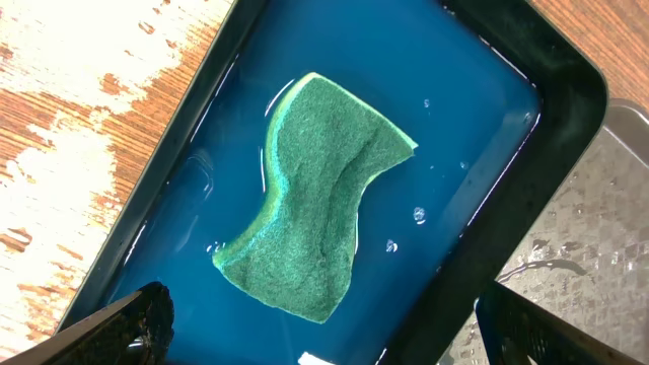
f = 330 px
1. Find the depth of the spot at <33, 227>.
16.7 cm
2. Find the depth of the green sponge at <319, 203>.
16.5 cm
3. Find the depth of the spot at <607, 260>.
25.6 cm
4. Find the depth of the spot at <130, 261>.
17.9 cm
